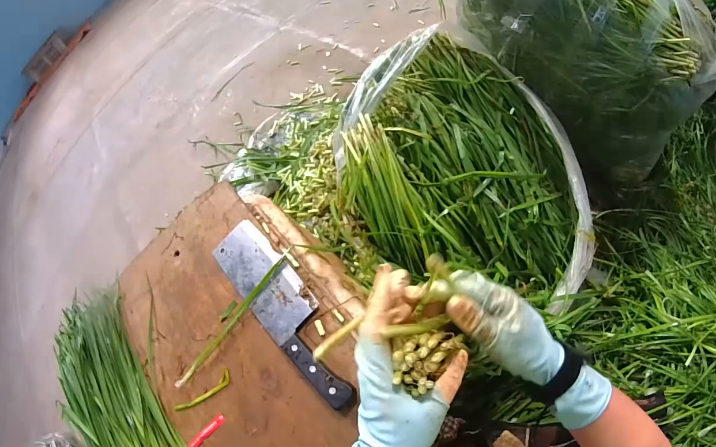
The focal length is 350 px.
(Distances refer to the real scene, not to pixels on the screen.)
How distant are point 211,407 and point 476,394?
1.344 ft

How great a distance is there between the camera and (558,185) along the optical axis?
22.71 inches

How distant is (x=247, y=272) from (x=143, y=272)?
0.215 metres

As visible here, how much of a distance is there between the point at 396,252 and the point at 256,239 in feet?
0.694

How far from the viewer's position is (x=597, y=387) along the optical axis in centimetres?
23.7

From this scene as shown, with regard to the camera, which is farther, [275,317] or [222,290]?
[222,290]

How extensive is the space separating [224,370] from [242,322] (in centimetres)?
6.6

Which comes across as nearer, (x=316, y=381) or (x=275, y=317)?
(x=316, y=381)

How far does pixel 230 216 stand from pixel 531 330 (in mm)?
409

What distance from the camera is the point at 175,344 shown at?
0.421 meters

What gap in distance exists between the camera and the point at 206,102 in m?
1.253

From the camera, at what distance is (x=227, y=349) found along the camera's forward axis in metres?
0.399

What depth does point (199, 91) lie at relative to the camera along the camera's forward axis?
1307mm

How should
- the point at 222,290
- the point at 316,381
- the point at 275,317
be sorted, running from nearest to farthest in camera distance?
the point at 316,381 < the point at 275,317 < the point at 222,290

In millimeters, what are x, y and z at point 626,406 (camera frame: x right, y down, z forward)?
(249, 164, 225)

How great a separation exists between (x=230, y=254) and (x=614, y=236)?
30.43 inches

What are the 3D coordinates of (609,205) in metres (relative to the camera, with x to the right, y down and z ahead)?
(0.593, -0.064, 0.688)

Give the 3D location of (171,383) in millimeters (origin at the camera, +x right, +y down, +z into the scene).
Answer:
(-261, 204, 396)

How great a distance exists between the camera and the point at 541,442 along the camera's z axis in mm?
428

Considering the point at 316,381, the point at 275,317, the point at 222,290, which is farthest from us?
the point at 222,290

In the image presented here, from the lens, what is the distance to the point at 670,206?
24.54 inches

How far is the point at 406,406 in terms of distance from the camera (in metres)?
0.219
